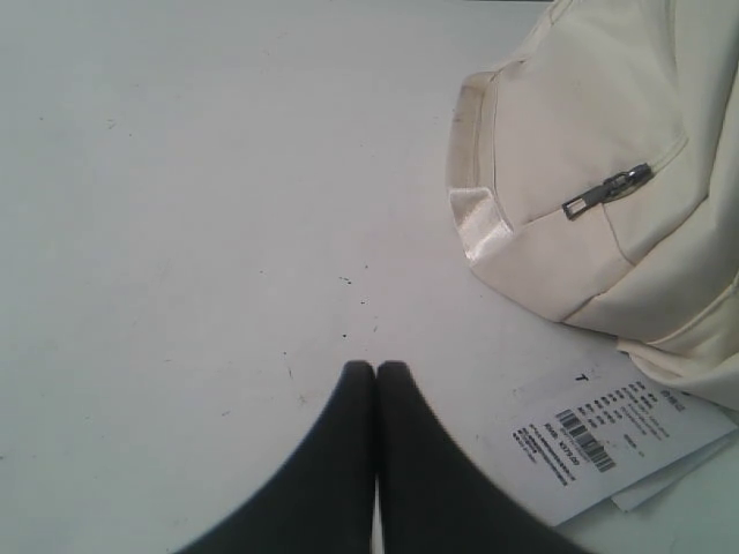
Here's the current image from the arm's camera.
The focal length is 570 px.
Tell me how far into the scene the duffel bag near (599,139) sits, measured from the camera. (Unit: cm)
20.1 cm
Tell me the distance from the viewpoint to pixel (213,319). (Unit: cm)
21.2 cm
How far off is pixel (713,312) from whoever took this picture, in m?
0.164 m
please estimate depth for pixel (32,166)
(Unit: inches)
11.3 in
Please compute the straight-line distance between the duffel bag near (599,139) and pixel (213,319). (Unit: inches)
6.0 in
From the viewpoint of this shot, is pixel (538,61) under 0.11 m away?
no
